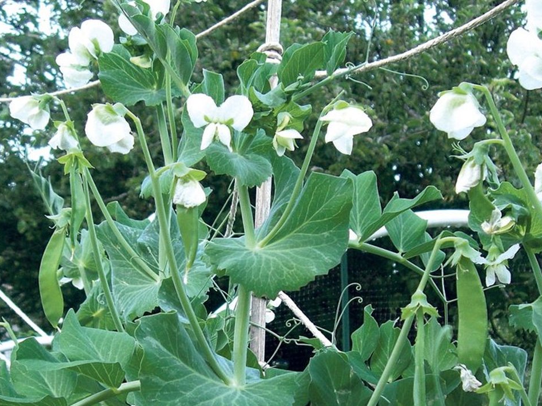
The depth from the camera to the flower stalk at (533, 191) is 632 millimetres.
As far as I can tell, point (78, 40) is 734 millimetres from the camera.
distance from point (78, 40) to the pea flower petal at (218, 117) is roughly 144 millimetres
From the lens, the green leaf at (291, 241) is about 678 millimetres away.
